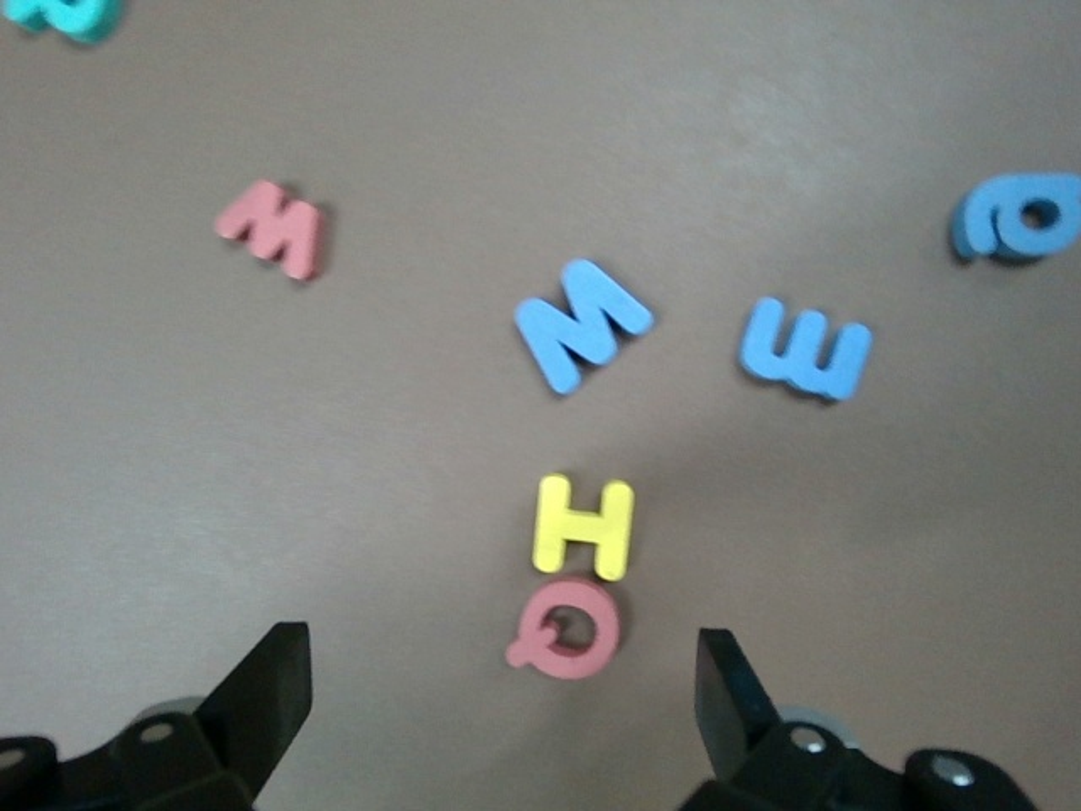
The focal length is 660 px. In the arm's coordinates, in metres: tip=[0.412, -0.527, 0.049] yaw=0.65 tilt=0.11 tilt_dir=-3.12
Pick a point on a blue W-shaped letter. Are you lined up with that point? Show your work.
Blue W-shaped letter: at (598, 299)
Going straight down, the gripper lands at: (528, 599)
Gap right in the image ≈ 0.025 m
Gap up in the image ≈ 0.096 m
Image right, in the arm's axes = (cos(yaw), sin(yaw)) = (cos(0.65), sin(0.65)) = (0.796, 0.605)
Image up, in the arm's axes = (-sin(yaw), cos(yaw)) = (-0.605, 0.796)
Move = gap right × image right + gap up × image up = 0.025 × (0.796, 0.605) + 0.096 × (-0.605, 0.796) = (-0.038, 0.092) m
Goal = tip + move = (0.412, -0.527) + (-0.038, 0.092) = (0.374, -0.435) m
Length of the move = √((-0.038)² + 0.092²) = 0.100 m
Lined up (within 0.02 m)? 0.100 ≥ 0.02, so no
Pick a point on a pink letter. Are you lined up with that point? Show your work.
Pink letter: at (537, 649)
Going straight down, the gripper lands at: (528, 599)
Gap right in the image ≈ 0.004 m
Gap up in the image ≈ -0.017 m
Image right, in the arm's axes = (cos(yaw), sin(yaw)) = (cos(0.65), sin(0.65)) = (0.796, 0.605)
Image up, in the arm's axes = (-sin(yaw), cos(yaw)) = (-0.605, 0.796)
Move = gap right × image right + gap up × image up = 0.004 × (0.796, 0.605) + (-0.017) × (-0.605, 0.796) = (0.013, -0.011) m
Goal = tip + move = (0.412, -0.527) + (0.013, -0.011) = (0.425, -0.538) m
Length of the move = √(0.013² + (-0.011)²) = 0.017 m
Lined up (within 0.02 m)? 0.017 < 0.02, so yes
